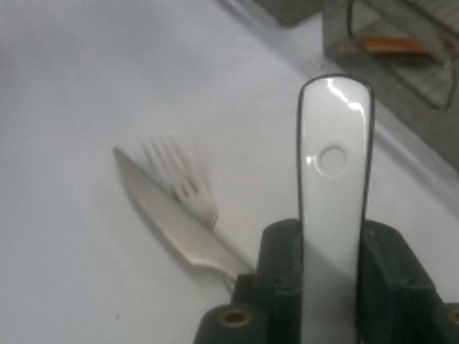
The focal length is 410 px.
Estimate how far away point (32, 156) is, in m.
0.27
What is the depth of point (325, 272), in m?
0.09
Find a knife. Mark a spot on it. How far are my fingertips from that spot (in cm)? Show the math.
Where the fingertips would meet: at (323, 248), depth: about 11.2 cm
Knife: at (197, 243), depth: about 21.4 cm
Forward = object depth - fingertip depth = 21.4 - 11.2 = 10.2 cm
Right of the fingertips: about -5.8 cm
Down from the fingertips: about 0.4 cm
Straight-line distance = sqrt(forward^2 + right^2 + down^2) = sqrt(10.2^2 + (-5.8)^2 + 0.4^2) = 11.7 cm
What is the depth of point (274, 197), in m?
0.24
